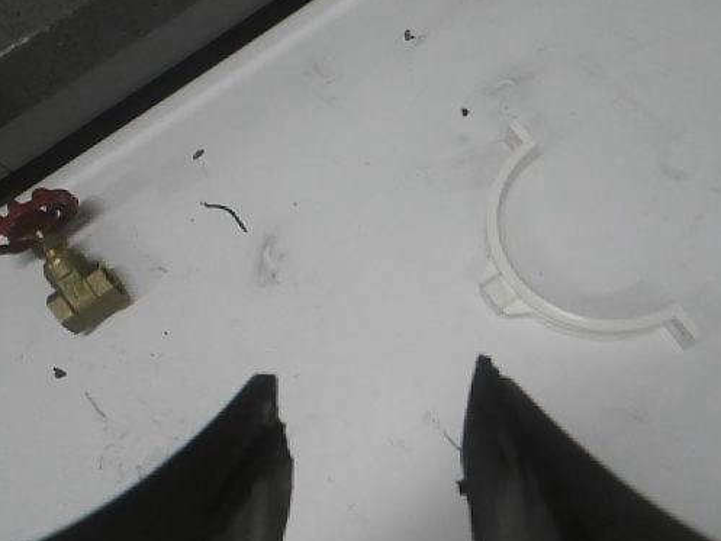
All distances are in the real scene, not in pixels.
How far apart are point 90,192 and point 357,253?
0.166 m

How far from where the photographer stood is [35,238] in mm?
398

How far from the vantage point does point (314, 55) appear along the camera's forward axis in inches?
17.20

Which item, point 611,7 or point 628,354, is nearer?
point 628,354

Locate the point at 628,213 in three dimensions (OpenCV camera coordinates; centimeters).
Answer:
(14.3, -3.0, 37.7)

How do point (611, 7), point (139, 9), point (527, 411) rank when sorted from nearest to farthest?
point (527, 411)
point (139, 9)
point (611, 7)

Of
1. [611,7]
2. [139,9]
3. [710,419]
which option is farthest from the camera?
[611,7]

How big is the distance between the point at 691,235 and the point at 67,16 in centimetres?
33.1

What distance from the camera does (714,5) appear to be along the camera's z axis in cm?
40.8

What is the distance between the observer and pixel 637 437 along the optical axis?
13.46 inches

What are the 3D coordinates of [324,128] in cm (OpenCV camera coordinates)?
(-2.1, -8.4, 42.1)

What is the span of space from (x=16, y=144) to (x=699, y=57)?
1.287 feet

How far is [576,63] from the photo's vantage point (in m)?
0.410

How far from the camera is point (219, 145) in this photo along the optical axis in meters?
0.426

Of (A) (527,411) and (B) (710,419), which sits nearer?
(A) (527,411)

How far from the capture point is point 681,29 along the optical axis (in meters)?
0.406

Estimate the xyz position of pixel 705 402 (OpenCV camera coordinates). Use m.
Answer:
(0.167, 0.064, 0.342)

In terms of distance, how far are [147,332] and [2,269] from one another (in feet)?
0.325

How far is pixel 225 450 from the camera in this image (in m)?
0.095

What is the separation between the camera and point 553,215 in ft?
1.256

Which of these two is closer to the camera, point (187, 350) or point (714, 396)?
point (714, 396)

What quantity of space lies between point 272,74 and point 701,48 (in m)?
0.251

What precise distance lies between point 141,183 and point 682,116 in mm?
311
